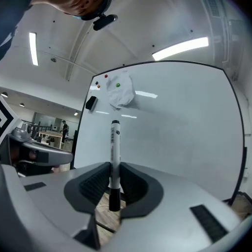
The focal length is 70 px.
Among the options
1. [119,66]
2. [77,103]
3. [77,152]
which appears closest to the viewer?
[77,152]

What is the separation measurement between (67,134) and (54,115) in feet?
4.882

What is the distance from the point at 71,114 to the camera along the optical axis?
4.016m

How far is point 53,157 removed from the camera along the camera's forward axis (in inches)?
3.38

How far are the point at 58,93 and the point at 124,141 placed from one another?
12.630ft

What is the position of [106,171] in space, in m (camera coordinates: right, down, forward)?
(-0.027, 0.065, 0.093)

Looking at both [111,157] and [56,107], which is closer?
[111,157]

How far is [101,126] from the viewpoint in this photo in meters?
0.473

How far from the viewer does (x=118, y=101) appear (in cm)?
46.5

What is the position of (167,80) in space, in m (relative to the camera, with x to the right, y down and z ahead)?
(0.257, -0.269, 0.395)

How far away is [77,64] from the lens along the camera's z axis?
1598mm

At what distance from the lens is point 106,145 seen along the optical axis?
433 mm

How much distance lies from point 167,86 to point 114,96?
13.40 inches

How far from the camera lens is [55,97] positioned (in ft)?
7.434

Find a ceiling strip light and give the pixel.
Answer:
(182, 47)

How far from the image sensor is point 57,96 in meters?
2.329

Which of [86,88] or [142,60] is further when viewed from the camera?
[86,88]

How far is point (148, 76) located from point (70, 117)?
16.948ft
